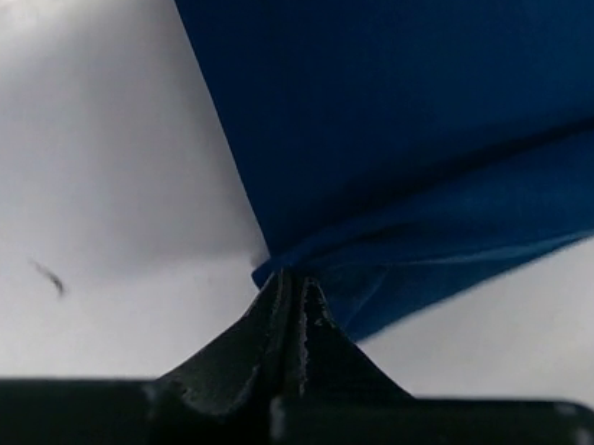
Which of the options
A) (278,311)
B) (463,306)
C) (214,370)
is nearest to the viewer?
(214,370)

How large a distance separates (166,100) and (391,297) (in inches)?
3.55

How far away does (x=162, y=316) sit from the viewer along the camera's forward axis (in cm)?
16.8

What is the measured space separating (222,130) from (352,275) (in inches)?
2.30

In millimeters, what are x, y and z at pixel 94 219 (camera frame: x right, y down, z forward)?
(-53, -1, 150)

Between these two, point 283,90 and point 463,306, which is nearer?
point 283,90

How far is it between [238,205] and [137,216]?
0.027 metres

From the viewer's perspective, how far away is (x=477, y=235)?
166mm

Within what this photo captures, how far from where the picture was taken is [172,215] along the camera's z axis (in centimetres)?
15.3

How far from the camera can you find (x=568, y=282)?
0.191 m

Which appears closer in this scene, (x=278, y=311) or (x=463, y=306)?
(x=278, y=311)

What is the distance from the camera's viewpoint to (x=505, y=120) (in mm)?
156

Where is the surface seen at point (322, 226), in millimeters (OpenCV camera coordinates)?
(7, 1, 164)

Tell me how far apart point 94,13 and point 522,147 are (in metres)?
0.118

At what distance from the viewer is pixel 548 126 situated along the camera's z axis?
0.522 feet

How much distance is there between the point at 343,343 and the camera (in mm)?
97

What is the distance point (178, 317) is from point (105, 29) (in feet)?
0.274

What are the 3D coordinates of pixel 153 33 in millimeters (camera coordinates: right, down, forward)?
(-33, -43, 130)

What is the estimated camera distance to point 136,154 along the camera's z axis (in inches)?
5.63

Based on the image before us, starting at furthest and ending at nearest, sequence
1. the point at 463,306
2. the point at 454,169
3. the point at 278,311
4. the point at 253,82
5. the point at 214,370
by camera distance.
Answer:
the point at 463,306
the point at 454,169
the point at 253,82
the point at 278,311
the point at 214,370

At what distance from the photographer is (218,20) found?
5.15 inches

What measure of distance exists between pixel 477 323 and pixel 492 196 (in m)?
0.052

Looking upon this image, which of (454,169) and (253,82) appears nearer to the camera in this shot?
(253,82)
